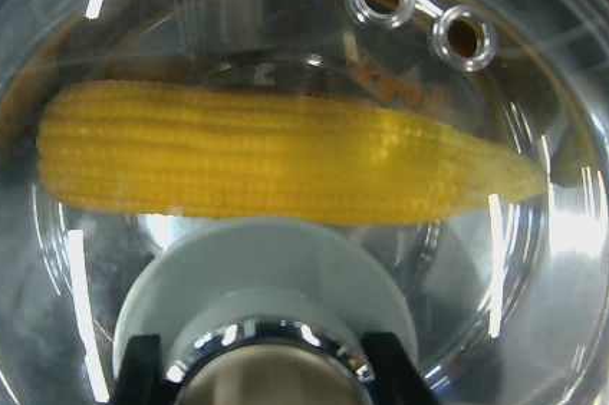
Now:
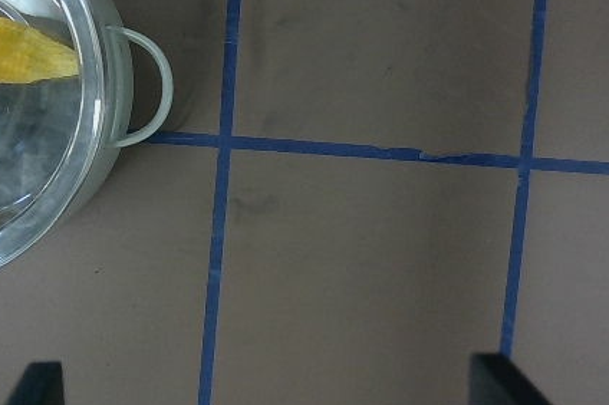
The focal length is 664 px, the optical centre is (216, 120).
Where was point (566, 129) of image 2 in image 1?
out of view
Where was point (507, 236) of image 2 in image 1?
out of view
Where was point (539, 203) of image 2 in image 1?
out of view
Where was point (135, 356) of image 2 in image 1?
out of view
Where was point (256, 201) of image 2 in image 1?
out of view
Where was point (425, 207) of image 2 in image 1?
out of view
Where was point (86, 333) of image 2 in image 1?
out of view
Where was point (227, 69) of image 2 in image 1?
out of view
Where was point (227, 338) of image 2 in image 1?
out of view
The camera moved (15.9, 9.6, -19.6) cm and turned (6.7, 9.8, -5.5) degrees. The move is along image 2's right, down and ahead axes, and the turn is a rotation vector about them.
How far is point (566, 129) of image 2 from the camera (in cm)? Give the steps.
Same point in image 1: out of view, so can't triangulate
Estimated depth ≈ 52.6 cm
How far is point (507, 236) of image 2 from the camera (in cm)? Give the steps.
Same point in image 1: out of view, so can't triangulate
Estimated depth ≈ 53.0 cm
